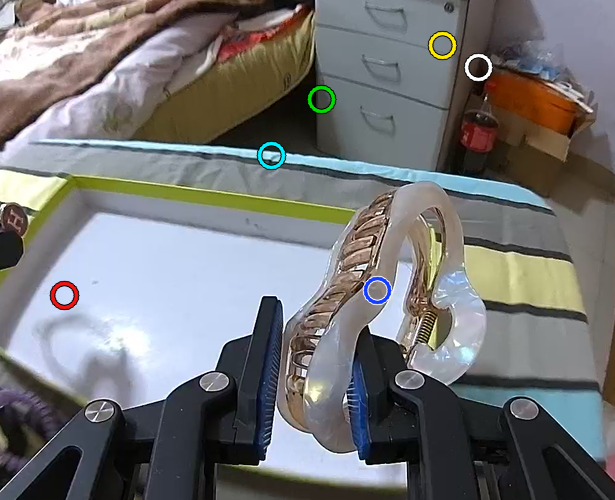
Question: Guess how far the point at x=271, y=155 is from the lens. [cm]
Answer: The range from the camera to the point at x=271, y=155 is 32.2 cm.

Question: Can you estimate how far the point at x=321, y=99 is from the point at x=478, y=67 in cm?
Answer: The actual distance between the point at x=478, y=67 and the point at x=321, y=99 is close to 48.8 cm.

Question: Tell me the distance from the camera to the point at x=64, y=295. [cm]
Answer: From the lens, the point at x=64, y=295 is about 22.3 cm away.

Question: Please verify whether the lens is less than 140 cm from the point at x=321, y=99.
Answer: yes

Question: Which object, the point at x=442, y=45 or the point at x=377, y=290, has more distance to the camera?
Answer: As for the point at x=442, y=45 and the point at x=377, y=290, the farther away is the point at x=442, y=45.

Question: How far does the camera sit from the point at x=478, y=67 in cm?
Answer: Looking through the camera, the point at x=478, y=67 is about 94.3 cm away.

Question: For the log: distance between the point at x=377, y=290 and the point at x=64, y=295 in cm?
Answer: The direct distance between the point at x=377, y=290 and the point at x=64, y=295 works out to 22.3 cm.

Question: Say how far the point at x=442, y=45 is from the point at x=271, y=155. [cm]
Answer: The Euclidean distance from the point at x=442, y=45 to the point at x=271, y=155 measures 63.2 cm.

